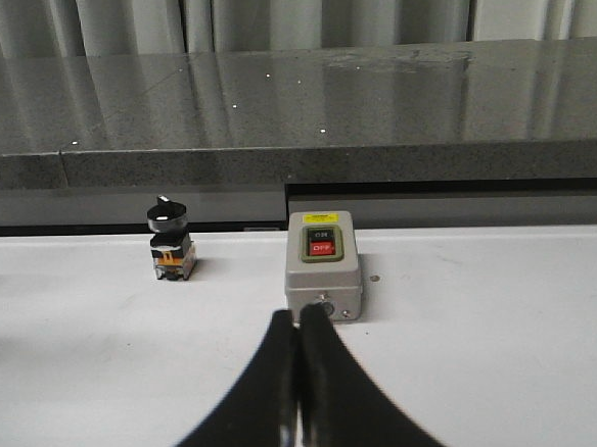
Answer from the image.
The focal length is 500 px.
Give me the range from the camera to the grey box at (323, 265). Measure in m. -> 0.385 m
Find the distance between the spot at pixel (577, 395) and the camera. Measure in m. -> 0.328 m
How far from the camera would you say the spot at pixel (305, 38) is (m)? -> 1.048 m
Give me the direct distance from the spot at pixel (480, 143) to the grey box at (323, 265). Measure in m. -> 0.209 m
For the spot at pixel (207, 36) and the spot at pixel (480, 143), whose distance to the camera is larger? -> the spot at pixel (207, 36)
